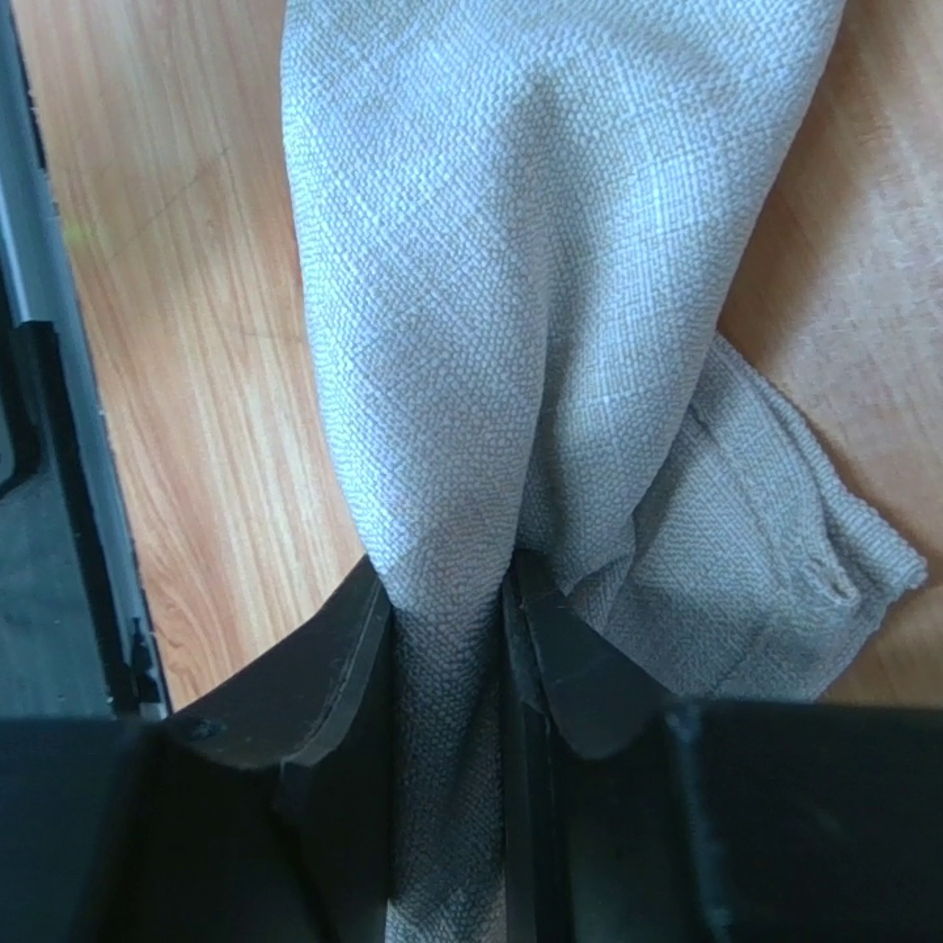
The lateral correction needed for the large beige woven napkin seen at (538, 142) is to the right.
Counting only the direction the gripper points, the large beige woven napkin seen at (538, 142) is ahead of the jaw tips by 2.1 cm.
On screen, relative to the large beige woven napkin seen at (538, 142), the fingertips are lower.
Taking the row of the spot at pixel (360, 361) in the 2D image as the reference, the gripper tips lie below it.
